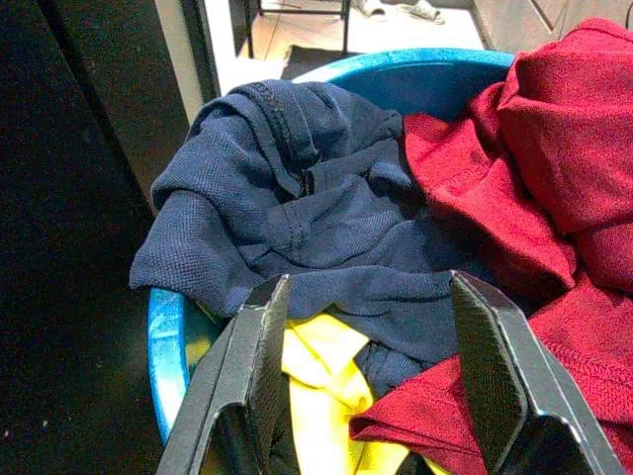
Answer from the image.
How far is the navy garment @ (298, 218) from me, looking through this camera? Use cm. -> 21.3 centimeters
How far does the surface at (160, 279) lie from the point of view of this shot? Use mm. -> 148 millimeters
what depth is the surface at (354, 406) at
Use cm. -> 20.0 centimeters
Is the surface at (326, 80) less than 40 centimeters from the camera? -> yes
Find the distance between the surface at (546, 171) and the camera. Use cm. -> 17.8 centimeters
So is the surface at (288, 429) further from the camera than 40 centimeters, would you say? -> no
